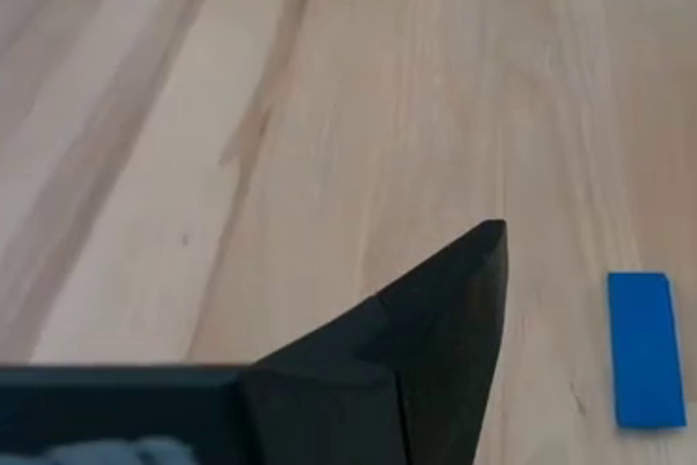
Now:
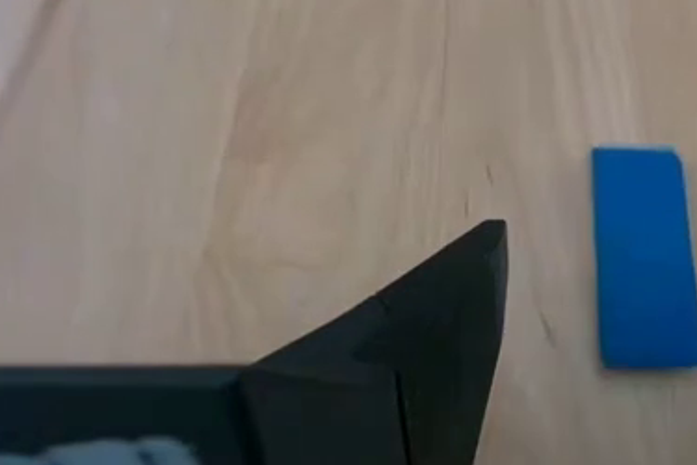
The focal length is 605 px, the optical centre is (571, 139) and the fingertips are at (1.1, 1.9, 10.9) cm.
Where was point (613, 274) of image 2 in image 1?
[623, 364]
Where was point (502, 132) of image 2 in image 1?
[545, 267]
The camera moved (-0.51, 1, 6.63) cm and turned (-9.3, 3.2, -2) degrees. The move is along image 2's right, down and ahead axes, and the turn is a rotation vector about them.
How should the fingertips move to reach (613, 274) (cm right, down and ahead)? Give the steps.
Same point in image 1: (623, 364)
Lens distortion: small
With the camera's turn undone = (623, 364) rotated by (9.3, -3.2, 2) degrees = (582, 258)
Parallax in x = 582 - 613 = -31 px
Pixels from centre = 582 - 571 = 11 px
Depth = (focal length * move right - pixels from centre * move ahead) / parallax = (605 * (-0.51) - 11 * 6.63) / (-31) = (-308.55 - 72.93) / (-31) = -381.48 / (-31) = 12.3 cm
Right of the camera = (x - centre x) * depth / focal length = (613 - 571) * 12.3 / 605 = 0.9 cm
Down from the camera = (y - centre y) * depth / focal length = (274 - 139) * 12.3 / 605 = 2.7 cm
From the fingertips = (right, down, depth) - fingertips = (0.9, 2.7, 12.3) - (1.1, 1.9, 10.9) = (-0.2, 0.8, 1.4) cm
If I closed now, would that point be between the fingertips? maybe
